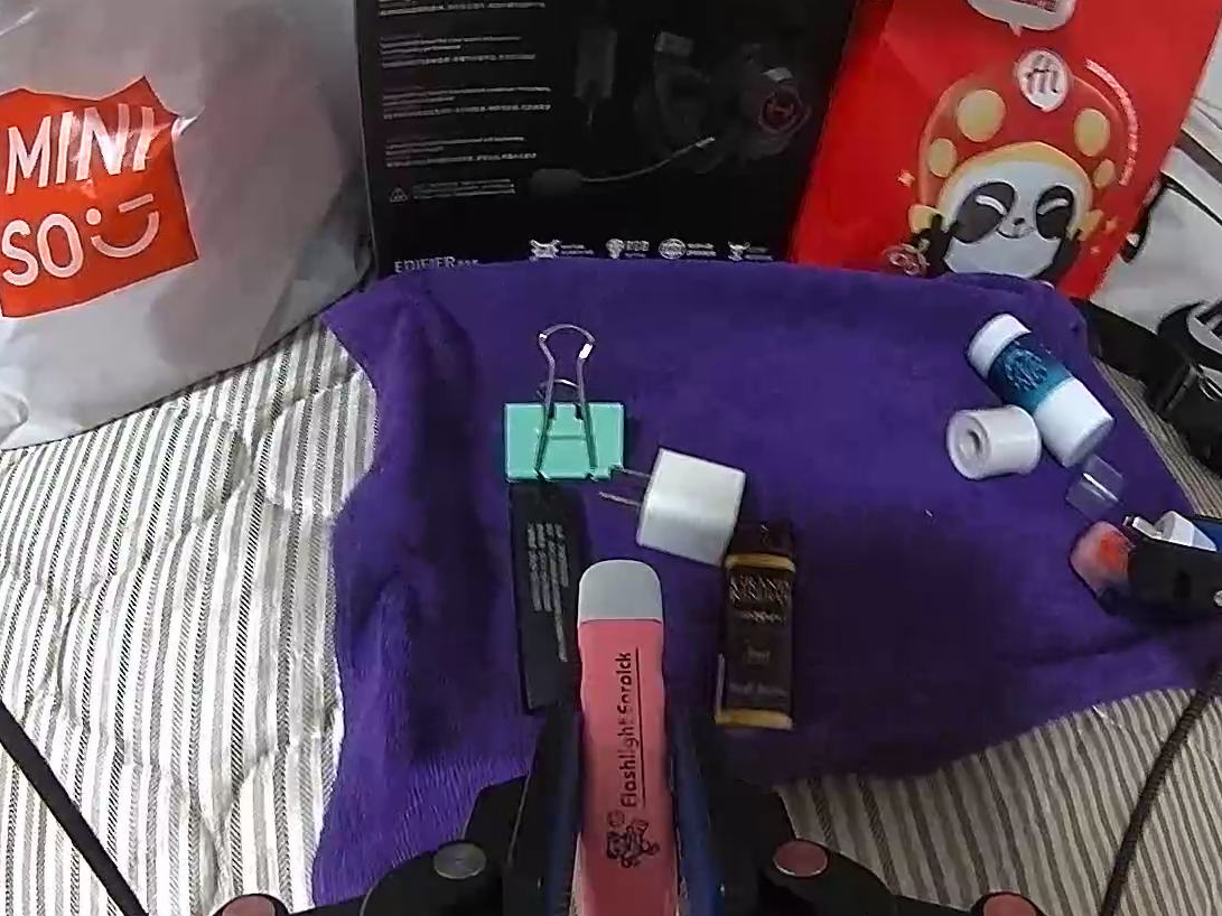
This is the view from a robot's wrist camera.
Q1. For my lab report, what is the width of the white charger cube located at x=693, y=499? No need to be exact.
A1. My estimate is 3 centimeters.

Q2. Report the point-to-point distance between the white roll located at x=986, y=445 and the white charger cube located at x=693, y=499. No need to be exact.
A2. Just about 13 centimeters.

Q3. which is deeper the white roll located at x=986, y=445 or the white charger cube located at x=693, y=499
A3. The white roll is farther.

